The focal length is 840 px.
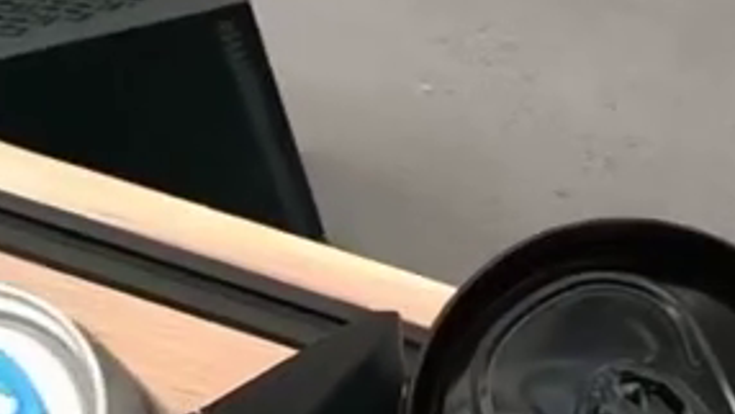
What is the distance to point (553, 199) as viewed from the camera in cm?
123.8

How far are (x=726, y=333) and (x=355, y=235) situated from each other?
1167mm

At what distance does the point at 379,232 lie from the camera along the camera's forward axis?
125.7 centimetres

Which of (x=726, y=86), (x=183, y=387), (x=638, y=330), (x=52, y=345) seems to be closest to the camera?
(x=638, y=330)

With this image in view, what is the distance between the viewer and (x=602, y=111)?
4.286ft

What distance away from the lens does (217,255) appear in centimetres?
30.1

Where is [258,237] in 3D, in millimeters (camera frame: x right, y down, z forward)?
(-36, 11, 307)

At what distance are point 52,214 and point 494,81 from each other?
3.689 feet

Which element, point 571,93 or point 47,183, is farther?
point 571,93

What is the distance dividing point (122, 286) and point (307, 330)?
6.3 centimetres

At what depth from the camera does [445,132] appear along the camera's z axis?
1.331 metres

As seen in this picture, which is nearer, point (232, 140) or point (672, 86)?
point (232, 140)

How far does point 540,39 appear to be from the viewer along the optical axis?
4.604 ft

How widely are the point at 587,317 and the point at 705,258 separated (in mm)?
17

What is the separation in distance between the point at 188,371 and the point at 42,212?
8.8 centimetres

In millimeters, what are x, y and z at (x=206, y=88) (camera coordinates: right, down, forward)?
(-124, -95, 713)

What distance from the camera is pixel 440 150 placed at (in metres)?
1.315

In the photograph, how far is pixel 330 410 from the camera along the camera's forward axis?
84 mm

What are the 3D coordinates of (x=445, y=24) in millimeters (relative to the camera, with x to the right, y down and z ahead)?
(139, -318, 1455)

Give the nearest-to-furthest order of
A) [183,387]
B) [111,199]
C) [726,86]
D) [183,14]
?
[183,387] < [111,199] < [183,14] < [726,86]

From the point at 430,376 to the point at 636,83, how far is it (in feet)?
4.341

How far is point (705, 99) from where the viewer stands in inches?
50.81

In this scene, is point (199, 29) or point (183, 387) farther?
point (199, 29)
